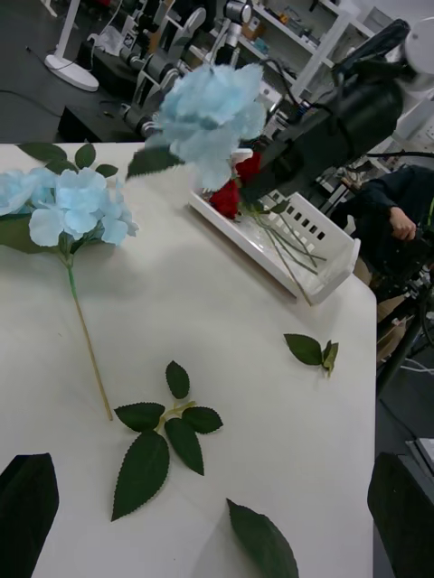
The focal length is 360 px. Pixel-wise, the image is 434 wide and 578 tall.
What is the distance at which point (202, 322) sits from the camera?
1.643 feet

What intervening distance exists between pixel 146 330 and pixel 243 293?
234 millimetres

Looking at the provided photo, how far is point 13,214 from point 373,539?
52.4cm

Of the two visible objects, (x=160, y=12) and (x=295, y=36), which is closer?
(x=160, y=12)

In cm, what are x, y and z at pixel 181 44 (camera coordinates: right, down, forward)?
(-20.0, -145.6, 208.4)

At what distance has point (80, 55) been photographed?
134.60 inches

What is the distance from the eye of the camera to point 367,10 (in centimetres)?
494.2

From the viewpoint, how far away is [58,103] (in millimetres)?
2593

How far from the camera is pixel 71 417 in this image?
0.310 meters

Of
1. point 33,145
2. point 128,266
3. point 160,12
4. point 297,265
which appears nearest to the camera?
point 128,266

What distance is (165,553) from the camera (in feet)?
0.905

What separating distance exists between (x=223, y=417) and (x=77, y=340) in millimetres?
183

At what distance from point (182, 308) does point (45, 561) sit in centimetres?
31.4

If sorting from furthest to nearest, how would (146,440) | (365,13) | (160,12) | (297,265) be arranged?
1. (365,13)
2. (160,12)
3. (297,265)
4. (146,440)

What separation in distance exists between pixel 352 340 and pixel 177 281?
41.1 cm

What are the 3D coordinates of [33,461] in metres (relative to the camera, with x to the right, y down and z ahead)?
(-0.046, 0.044, 0.088)

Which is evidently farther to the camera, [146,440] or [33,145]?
[33,145]

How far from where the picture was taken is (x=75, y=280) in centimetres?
42.6

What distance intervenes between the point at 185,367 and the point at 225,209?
0.438 m

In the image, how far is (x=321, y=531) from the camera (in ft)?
1.207

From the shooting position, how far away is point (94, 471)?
0.948 ft

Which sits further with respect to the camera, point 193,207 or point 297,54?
point 297,54

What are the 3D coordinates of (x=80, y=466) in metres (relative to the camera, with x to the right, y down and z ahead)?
(-0.109, 0.145, 0.286)
